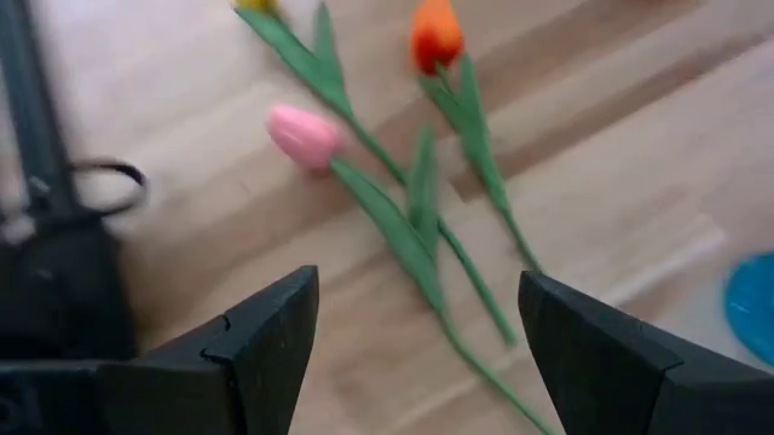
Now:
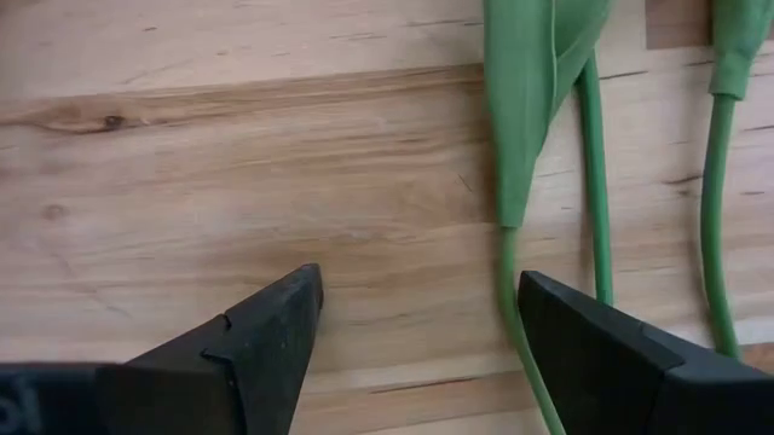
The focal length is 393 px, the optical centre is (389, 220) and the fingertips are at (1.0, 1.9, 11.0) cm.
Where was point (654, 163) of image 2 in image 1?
[494, 250]
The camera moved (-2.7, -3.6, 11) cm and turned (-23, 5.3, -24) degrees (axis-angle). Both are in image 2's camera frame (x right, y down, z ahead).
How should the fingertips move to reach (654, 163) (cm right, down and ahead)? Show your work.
Match in image 1: (494, 250)
Lens distortion: small
Without the rotation = (494, 250) rotated by (23, -5.3, 24) degrees = (471, 128)
Shift in x = 471 - 654 = -183 px
Pixels from centre = 471 - 389 = 82 px
Depth = (focal length · move right - pixels from centre · move ahead) / shift = (393 · (-2.7) - 82 · 11) / (-183) = (-1061.1 - 902) / (-183) = -1963.1 / (-183) = 10.7 cm
Right of the camera = (x - centre x) · depth / focal length = (654 - 389) · 10.7 / 393 = 7.2 cm
Down from the camera = (y - centre y) · depth / focal length = (163 - 220) · 10.7 / 393 = -1.6 cm
Offset = (right, down, depth) - fingertips = (7.2, -1.6, 10.7) - (1.0, 1.9, 11.0) = (6.2, -3.5, -0.3) cm
Would the fingertips close on that exact spot? no
